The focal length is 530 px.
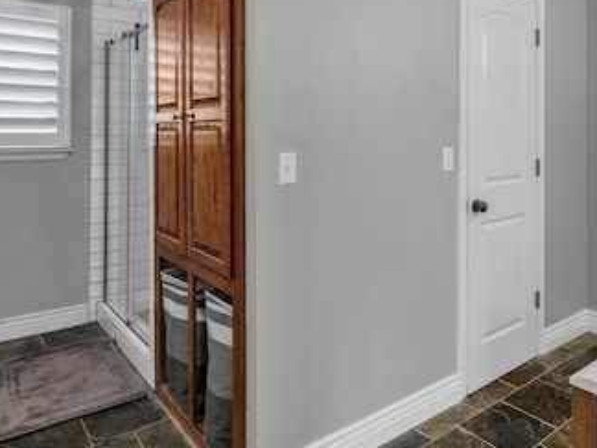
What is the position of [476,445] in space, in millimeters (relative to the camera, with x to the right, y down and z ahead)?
(757, 925, 2270)

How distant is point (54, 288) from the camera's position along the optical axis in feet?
12.7

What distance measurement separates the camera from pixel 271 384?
2018 millimetres

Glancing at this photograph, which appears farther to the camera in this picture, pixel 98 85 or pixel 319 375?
pixel 98 85

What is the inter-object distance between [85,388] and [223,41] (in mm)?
1990

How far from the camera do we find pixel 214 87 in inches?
81.4

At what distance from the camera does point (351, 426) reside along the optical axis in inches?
88.5

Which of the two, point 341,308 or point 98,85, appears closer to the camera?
point 341,308

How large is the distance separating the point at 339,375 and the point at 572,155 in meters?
2.04

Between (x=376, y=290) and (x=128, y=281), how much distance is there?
1884 millimetres

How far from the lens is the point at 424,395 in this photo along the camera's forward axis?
8.13 ft

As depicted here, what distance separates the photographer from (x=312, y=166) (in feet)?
6.62

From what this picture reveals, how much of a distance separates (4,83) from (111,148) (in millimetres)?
694

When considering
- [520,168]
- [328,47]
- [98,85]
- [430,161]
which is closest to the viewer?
[328,47]

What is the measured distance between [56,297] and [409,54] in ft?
9.43

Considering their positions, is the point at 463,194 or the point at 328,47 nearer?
the point at 328,47

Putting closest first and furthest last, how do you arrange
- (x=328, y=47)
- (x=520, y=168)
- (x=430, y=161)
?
(x=328, y=47) < (x=430, y=161) < (x=520, y=168)

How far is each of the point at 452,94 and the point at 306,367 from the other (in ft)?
4.48

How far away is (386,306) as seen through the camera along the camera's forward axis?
231 centimetres

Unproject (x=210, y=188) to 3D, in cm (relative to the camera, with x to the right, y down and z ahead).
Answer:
(-32, -14, 214)

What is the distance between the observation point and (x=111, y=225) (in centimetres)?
394

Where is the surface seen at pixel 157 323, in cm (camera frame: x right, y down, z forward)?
(-66, 47, 283)

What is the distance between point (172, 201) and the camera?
2573mm
